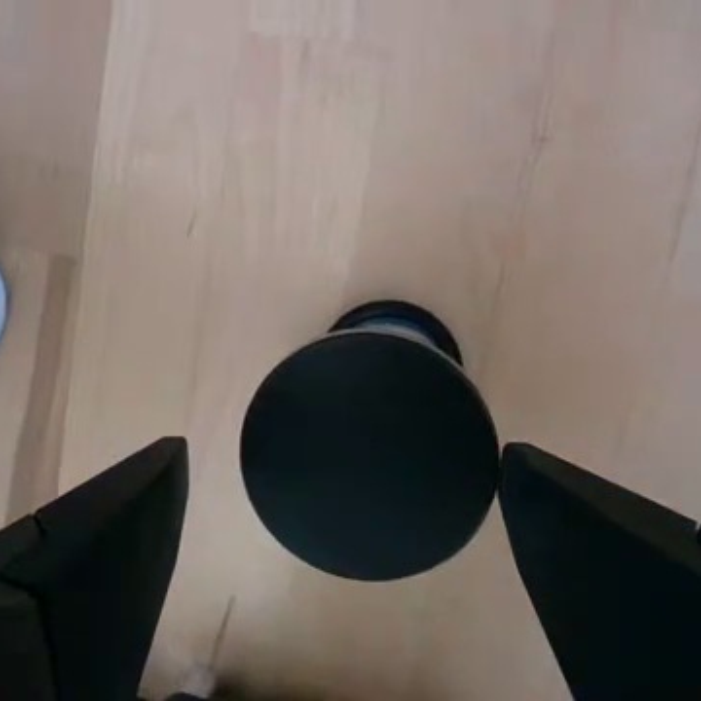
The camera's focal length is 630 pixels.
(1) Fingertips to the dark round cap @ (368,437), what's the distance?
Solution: 8 mm.
